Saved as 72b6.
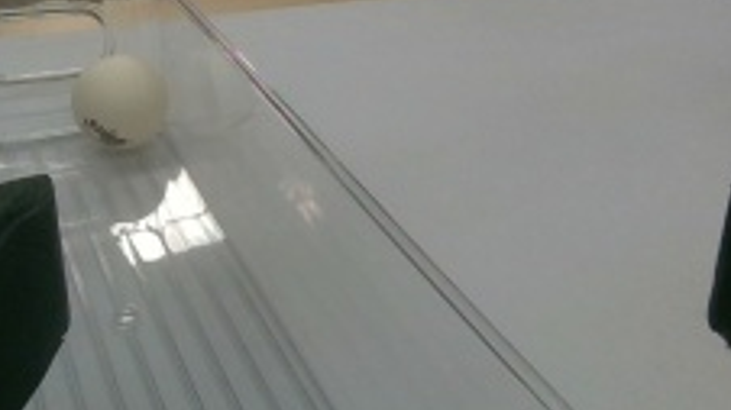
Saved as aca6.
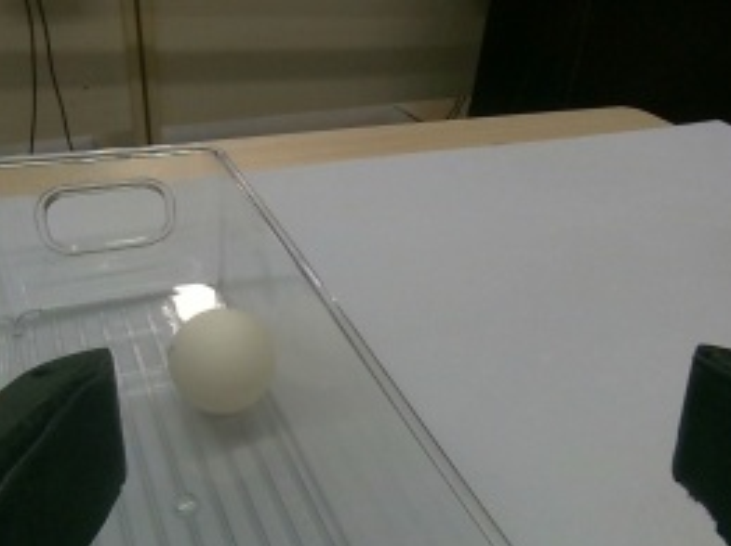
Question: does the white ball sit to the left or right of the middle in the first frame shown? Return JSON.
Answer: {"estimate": "left"}

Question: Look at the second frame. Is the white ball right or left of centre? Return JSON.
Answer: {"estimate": "left"}

